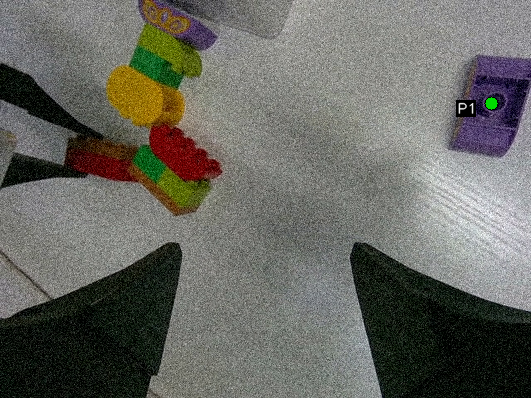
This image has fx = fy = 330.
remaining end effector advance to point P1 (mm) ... 98
